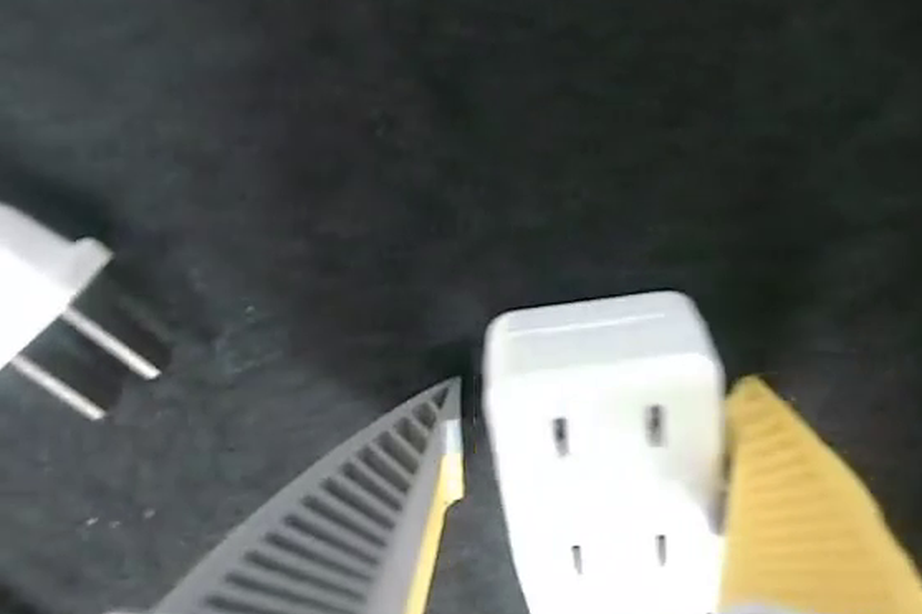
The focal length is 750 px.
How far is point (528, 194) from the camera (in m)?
0.106
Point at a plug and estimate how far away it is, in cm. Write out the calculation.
Position in the image: (605, 389)
Edges: (499, 481), (724, 451)
Size in pixels = √((724 − 499)² + (481 − 451)²) = 227 px
True size ≈ 3.0 cm
Depth = focal length × true size ÷ size in pixels = 750 × 3.0 ÷ 227 = 9.9 cm
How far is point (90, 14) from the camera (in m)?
0.097
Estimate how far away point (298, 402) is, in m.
0.121
